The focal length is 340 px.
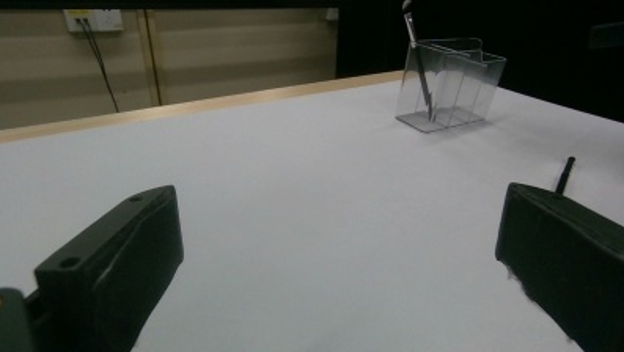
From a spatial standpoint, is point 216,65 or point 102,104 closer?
point 102,104

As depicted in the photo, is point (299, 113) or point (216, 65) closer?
point (299, 113)

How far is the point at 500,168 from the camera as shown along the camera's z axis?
0.37 metres

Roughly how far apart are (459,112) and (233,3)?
0.90 m

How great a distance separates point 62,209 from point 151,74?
1.30 metres

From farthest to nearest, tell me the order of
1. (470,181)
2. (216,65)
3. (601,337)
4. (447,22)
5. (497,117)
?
(216,65)
(447,22)
(497,117)
(470,181)
(601,337)

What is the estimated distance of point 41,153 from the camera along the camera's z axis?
32.4 centimetres

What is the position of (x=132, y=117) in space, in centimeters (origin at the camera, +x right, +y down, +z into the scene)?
(-25.0, -8.2, 46.8)

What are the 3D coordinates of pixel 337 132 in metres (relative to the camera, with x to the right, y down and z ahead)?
(0.030, -0.052, 0.416)

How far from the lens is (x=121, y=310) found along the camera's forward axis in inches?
2.48

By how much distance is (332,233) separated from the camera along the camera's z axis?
0.26m

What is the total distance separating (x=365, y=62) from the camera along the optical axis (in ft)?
4.67

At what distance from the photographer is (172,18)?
1.34m

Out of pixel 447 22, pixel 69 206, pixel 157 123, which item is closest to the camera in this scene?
pixel 69 206

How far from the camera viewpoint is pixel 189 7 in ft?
3.30

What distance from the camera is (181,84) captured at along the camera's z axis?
1.48 m

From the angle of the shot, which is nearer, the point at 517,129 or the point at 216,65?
the point at 517,129

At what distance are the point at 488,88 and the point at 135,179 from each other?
43.4 cm

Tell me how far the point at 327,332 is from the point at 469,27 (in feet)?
3.67

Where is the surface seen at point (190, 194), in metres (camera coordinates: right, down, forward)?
(-0.103, 0.016, 0.289)

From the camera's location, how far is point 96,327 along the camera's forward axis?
5.6 cm

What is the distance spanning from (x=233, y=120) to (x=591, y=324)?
0.40 meters

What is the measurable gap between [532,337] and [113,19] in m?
1.47
